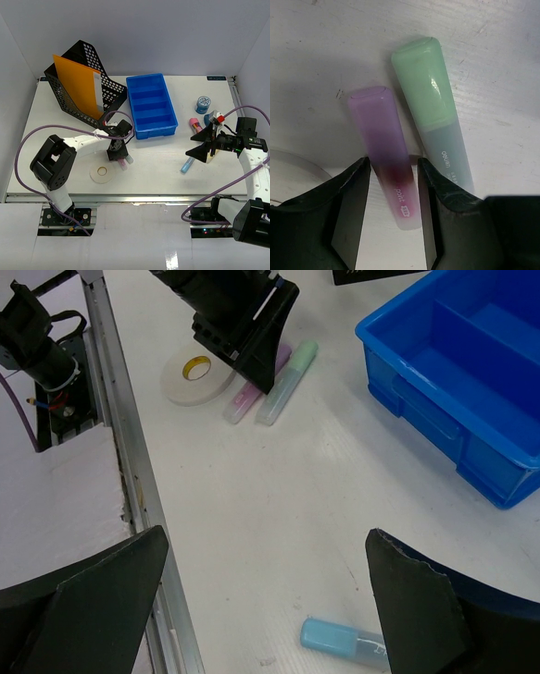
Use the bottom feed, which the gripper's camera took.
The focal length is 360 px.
### Estimate how much forward motion is left before the fingertips draw level with the light-blue highlighter @ (341,640). Report lengths in inches.
0.5

### Which side of the fingers is the light-blue highlighter @ (341,640) on, and how far over, in inches? Use signs: + is right.
+2.1

